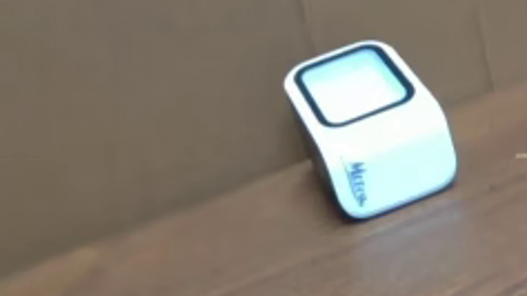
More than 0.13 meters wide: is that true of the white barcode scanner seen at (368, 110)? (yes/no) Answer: No.
